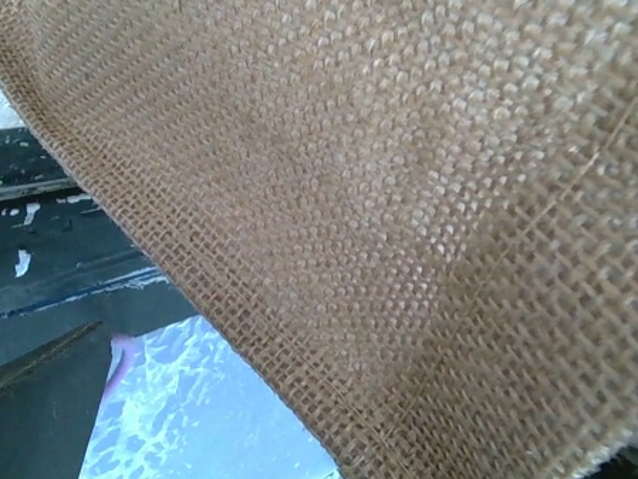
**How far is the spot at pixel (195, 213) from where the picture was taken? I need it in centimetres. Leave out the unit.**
11.0

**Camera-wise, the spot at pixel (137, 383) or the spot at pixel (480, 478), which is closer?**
spot at pixel (480, 478)

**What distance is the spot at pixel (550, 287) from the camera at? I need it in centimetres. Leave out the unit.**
7.0

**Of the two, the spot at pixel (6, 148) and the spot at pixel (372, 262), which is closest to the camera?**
spot at pixel (372, 262)

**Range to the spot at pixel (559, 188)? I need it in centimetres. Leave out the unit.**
6.8

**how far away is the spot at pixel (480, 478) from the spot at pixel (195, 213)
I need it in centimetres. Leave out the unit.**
6.9

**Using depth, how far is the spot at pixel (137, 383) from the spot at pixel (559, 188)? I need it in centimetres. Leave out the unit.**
35.8

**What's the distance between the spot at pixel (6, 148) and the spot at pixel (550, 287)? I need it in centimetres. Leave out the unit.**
25.1

